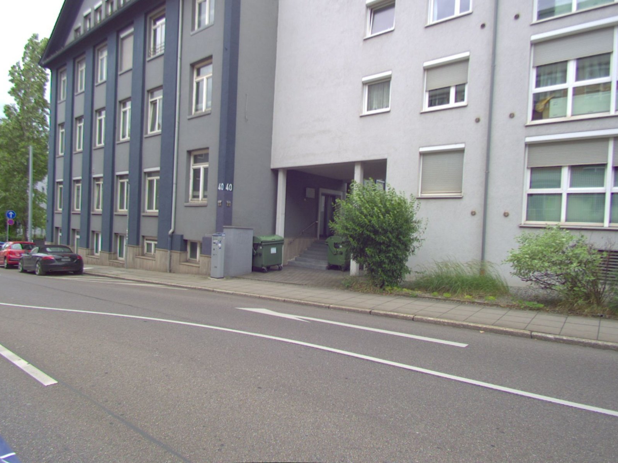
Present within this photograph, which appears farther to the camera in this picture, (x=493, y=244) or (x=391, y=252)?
(x=493, y=244)

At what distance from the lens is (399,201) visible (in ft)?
35.6

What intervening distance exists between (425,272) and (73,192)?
22656mm

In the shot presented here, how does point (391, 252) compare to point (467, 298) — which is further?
point (391, 252)

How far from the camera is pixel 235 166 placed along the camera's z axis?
1529cm

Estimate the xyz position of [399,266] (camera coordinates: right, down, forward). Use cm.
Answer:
(247, 94, 1081)

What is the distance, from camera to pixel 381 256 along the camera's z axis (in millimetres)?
10762

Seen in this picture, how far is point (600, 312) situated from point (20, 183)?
4186 cm

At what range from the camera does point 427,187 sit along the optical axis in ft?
42.3

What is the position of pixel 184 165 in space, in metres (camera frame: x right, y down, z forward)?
(-5.51, -2.83, 16.67)

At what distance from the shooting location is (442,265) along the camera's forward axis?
1158 cm

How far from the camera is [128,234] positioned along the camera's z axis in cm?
1910

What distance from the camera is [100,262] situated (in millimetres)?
21150

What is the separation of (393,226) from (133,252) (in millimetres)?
13899

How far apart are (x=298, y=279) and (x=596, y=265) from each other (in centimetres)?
837

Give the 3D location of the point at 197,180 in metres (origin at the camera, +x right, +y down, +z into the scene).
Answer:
(-5.32, -2.35, 18.02)

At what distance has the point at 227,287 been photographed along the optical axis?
1238 cm

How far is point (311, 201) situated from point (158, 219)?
7446 mm

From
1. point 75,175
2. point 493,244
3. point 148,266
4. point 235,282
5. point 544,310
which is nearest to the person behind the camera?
point 544,310

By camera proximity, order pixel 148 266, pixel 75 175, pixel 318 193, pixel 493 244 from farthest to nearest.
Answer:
pixel 75 175 > pixel 318 193 > pixel 148 266 > pixel 493 244

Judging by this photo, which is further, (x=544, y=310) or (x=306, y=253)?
(x=306, y=253)

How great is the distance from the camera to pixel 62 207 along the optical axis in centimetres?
2557

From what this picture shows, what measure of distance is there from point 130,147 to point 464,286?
16872 mm
